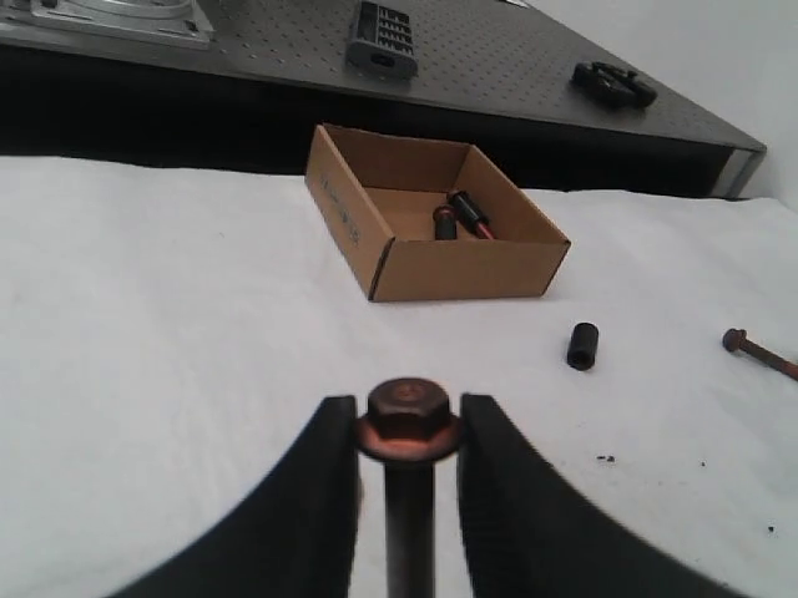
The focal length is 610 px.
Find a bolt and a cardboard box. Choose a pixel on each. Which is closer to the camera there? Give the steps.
Bolt: pixel (736, 339), depth ≈ 47.8 cm
Cardboard box: pixel (378, 186), depth ≈ 52.8 cm
Comparison: 47.8 < 52.8
Answer: bolt
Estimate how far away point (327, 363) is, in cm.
34.2
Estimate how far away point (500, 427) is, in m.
0.100
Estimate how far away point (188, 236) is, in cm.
39.8
